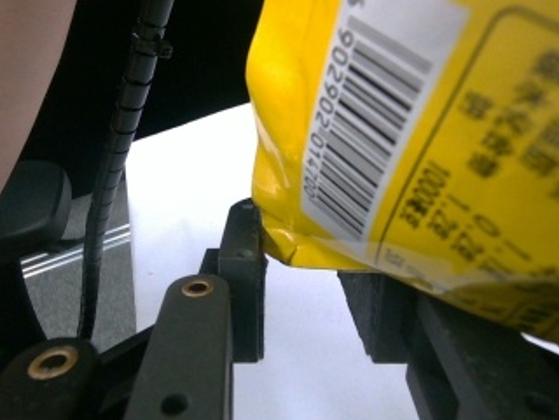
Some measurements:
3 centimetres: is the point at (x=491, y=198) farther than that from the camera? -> Yes.
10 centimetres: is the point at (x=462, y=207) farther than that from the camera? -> No.
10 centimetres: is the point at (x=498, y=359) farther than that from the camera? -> No.
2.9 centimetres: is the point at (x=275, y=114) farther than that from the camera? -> Yes.
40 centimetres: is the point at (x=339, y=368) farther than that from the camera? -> No.
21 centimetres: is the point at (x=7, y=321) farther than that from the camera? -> Yes.
